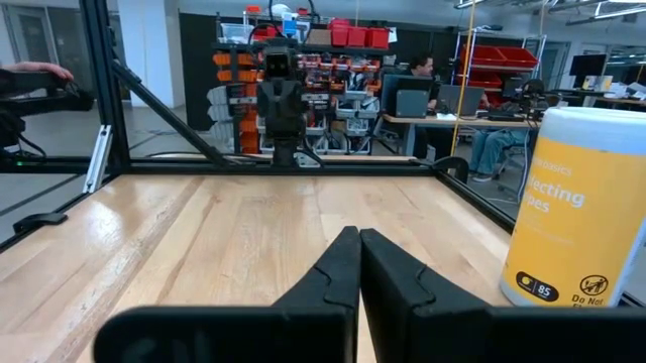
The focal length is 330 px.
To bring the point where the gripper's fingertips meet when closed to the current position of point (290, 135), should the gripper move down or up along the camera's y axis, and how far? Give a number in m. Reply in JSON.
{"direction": "up", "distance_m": 0.127}

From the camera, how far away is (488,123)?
84.65 inches

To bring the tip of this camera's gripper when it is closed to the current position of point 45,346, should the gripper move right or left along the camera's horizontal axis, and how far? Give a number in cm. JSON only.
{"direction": "left", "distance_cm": 25.5}

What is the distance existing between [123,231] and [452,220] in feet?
1.70

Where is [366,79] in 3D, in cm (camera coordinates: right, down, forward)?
(26.0, -67.2, 210.4)

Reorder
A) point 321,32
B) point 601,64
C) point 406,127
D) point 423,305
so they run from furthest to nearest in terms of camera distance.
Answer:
1. point 601,64
2. point 406,127
3. point 321,32
4. point 423,305

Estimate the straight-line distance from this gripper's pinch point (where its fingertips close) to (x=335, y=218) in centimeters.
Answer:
44.6

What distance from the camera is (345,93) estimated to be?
83.39 inches

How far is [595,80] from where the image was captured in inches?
141.88

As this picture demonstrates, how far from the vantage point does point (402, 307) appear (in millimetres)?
64

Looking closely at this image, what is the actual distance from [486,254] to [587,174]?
0.675 ft

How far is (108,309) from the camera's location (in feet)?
1.09

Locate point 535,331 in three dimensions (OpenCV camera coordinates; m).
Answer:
(0.023, 0.016, 0.037)

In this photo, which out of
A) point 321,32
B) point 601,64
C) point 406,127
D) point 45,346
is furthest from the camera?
point 601,64

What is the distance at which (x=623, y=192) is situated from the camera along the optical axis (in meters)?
0.28

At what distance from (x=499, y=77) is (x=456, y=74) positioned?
1.763 ft

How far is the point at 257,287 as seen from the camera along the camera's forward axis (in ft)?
1.23

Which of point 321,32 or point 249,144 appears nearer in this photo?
point 321,32

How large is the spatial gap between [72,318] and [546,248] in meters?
0.47

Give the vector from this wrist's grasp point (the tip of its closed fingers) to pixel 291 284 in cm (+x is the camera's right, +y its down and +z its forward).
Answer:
(-5.1, 9.7, 27.4)

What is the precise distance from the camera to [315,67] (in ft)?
6.98

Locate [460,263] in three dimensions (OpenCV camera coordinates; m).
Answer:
(0.179, 0.105, 0.439)

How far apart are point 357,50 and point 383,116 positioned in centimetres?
44.2

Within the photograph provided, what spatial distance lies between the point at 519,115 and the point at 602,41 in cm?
318.4

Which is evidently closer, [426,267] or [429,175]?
[426,267]

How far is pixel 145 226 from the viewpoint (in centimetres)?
49.9
